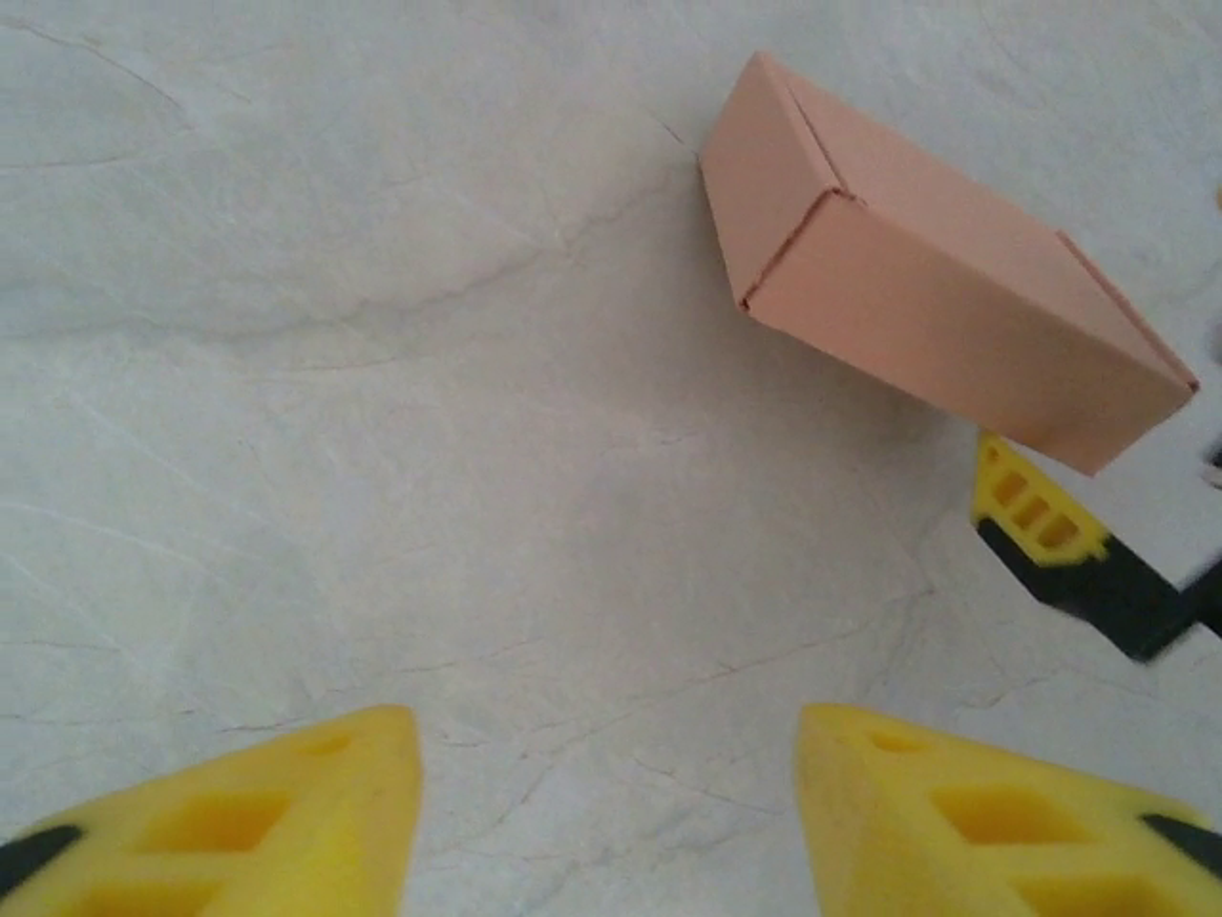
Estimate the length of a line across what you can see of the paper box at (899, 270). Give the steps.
Actual size ≈ 17.5 cm
Endpoints: (700, 150), (1156, 425)
Size in pixels = √((1156 − 700)² + (425 − 150)²) = 533 px
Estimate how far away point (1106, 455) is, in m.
0.247
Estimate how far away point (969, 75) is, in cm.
35.0
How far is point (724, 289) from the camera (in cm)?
27.5
